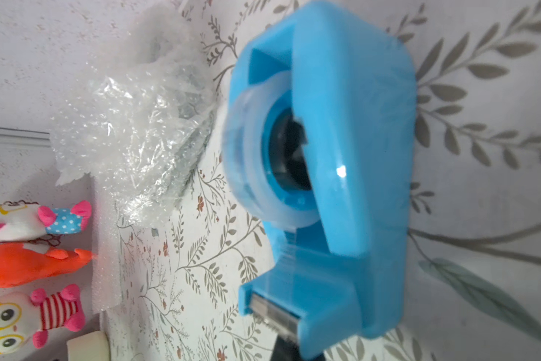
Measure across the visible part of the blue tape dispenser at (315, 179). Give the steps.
True size: about 6.2 cm
Opposite edges: (225, 174), (410, 186)
Apparent size = sqrt((410 - 225)^2 + (186 - 174)^2) = 185 px
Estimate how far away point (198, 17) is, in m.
0.22
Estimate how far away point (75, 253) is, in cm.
68.1
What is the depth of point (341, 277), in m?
0.08
